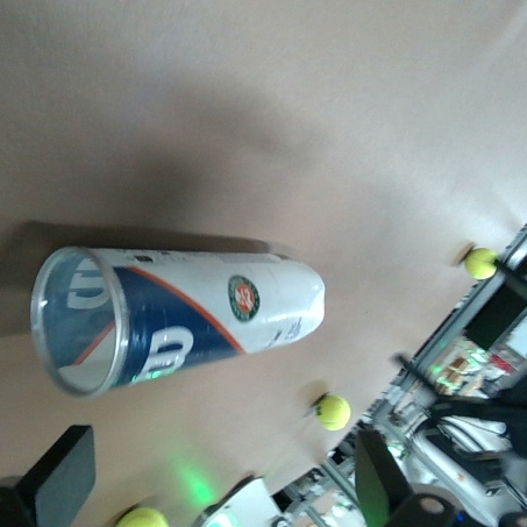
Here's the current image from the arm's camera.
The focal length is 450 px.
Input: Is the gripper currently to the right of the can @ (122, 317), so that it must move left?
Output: Yes
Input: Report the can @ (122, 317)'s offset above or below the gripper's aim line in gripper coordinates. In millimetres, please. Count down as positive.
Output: -44
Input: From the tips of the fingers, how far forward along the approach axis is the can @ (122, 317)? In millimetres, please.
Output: 45
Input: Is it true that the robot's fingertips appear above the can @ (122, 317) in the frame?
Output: No
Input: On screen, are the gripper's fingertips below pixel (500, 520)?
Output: No
